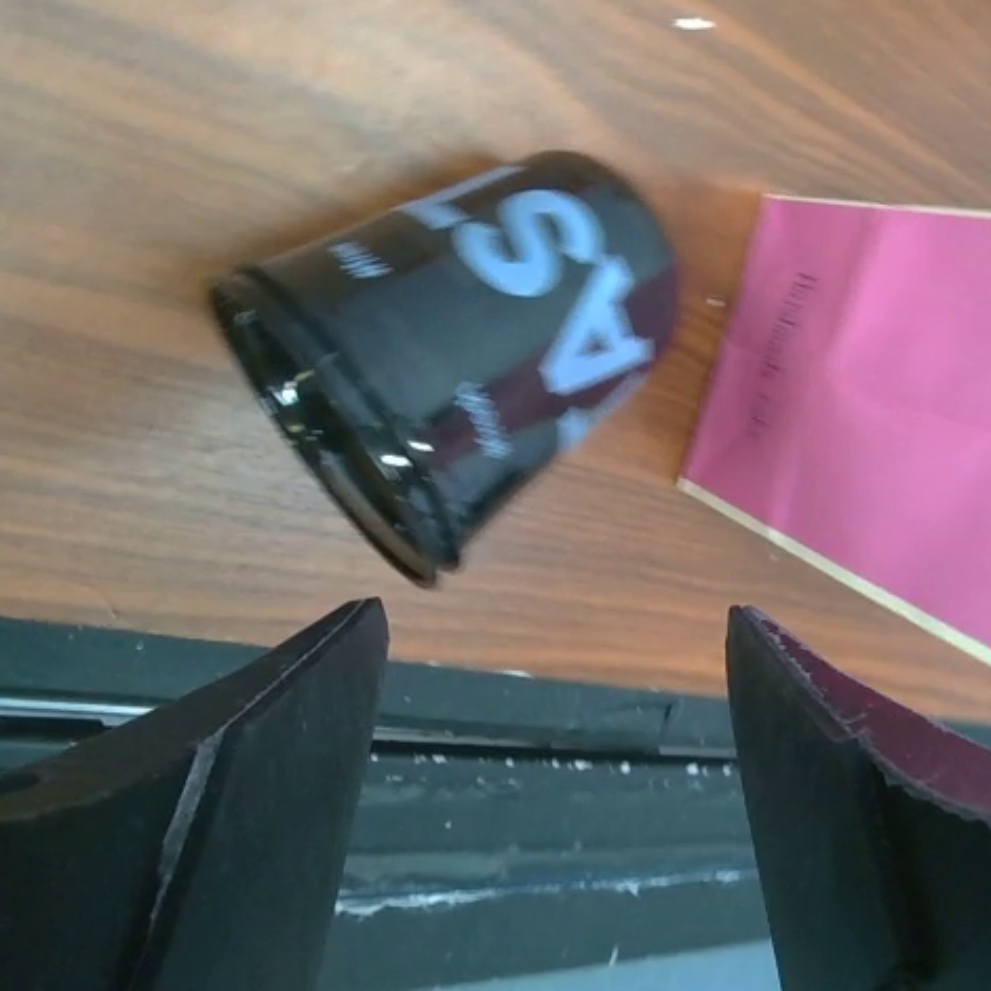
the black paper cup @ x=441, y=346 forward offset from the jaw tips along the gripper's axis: 55 mm
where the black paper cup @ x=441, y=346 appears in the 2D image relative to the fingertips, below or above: above
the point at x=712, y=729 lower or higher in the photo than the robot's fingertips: lower
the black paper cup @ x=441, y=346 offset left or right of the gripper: 24 mm to the left
